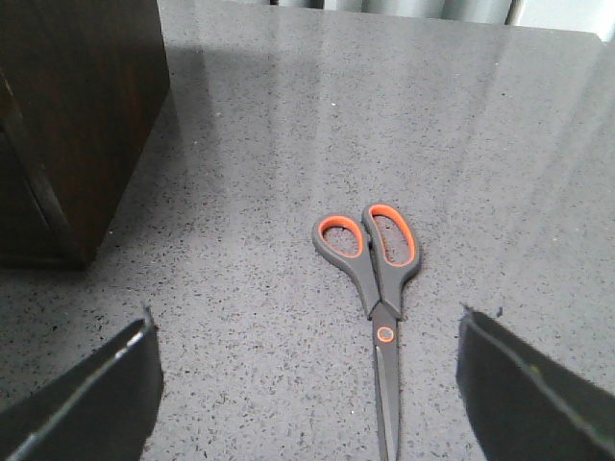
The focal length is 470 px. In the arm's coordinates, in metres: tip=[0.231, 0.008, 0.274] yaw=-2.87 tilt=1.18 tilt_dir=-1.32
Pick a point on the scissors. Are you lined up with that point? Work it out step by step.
Scissors: at (378, 288)
Spot straight below the gripper: below the picture
Gap right in the picture ≈ 0.050 m
Gap up in the picture ≈ 0.134 m
Picture right, in the arm's axes = (cos(yaw), sin(yaw)) = (cos(-2.87), sin(-2.87)) = (-0.963, -0.268)
Picture up, in the arm's axes = (-sin(yaw), cos(yaw)) = (0.268, -0.963)
Move = gap right × picture right + gap up × picture up = 0.050 × (-0.963, -0.268) + 0.134 × (0.268, -0.963) = (-0.012, -0.142) m
Target = tip + move = (0.231, 0.008) + (-0.012, -0.142) = (0.219, -0.134) m
Distance to move = √((-0.012)² + (-0.142)²) = 0.143 m
Lined up (within 0.02 m)? 0.143 ≥ 0.02, so no
